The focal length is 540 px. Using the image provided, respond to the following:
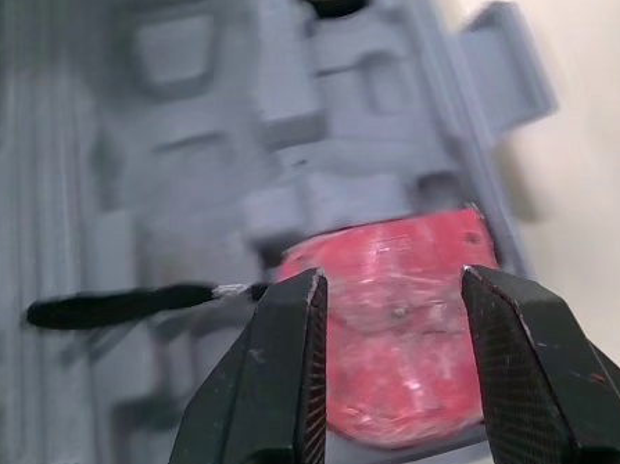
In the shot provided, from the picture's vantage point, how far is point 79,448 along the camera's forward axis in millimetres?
132

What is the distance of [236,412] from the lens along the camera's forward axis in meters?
0.063

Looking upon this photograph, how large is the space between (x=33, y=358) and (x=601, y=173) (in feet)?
0.562

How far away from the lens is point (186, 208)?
16.4 cm

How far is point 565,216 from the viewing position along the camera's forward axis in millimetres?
162

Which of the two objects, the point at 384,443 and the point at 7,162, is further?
the point at 7,162

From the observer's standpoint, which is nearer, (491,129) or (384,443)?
(384,443)

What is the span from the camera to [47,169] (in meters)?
0.160

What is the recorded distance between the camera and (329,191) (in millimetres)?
157

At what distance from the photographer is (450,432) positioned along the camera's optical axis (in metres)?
0.128

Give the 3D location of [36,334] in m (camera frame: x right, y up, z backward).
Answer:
(-0.069, -0.026, -0.140)

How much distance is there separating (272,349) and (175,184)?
107 mm

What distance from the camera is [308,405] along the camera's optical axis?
6.4 centimetres

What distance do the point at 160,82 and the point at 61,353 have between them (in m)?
0.090

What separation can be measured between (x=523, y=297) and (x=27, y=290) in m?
0.125

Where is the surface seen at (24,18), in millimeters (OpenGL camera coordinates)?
(-90, 68, -178)

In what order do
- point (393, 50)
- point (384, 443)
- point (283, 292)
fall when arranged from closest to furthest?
point (283, 292), point (384, 443), point (393, 50)

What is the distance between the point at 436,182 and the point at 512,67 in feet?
0.128

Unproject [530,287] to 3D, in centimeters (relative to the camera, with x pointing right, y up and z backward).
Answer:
(3.4, -0.8, -8.0)

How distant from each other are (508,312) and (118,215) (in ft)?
0.383

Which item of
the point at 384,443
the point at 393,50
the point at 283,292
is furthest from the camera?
the point at 393,50

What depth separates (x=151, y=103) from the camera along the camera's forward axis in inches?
7.04

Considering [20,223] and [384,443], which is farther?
[20,223]
